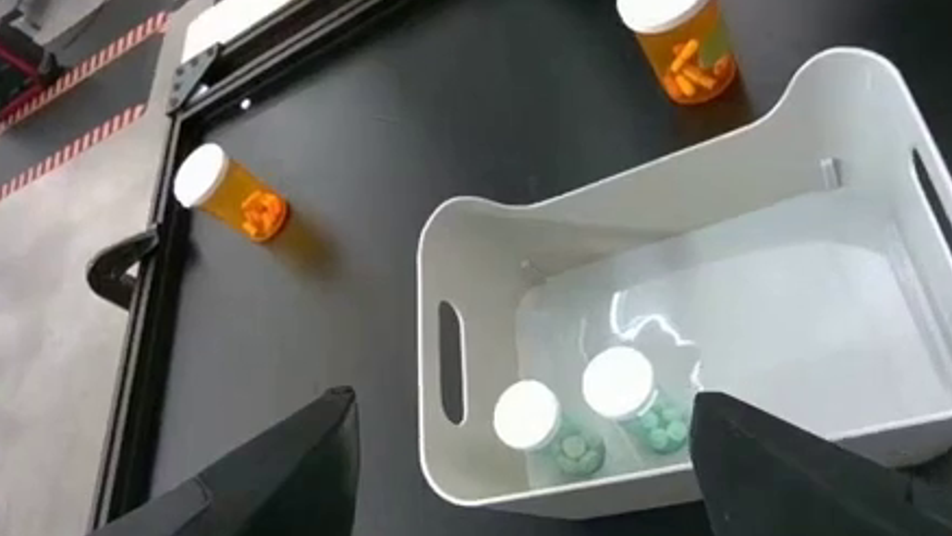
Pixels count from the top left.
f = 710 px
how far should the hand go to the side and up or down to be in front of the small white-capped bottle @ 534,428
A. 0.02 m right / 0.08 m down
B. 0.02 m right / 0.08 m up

A.

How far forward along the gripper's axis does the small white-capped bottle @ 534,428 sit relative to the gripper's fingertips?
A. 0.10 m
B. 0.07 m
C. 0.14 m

C.

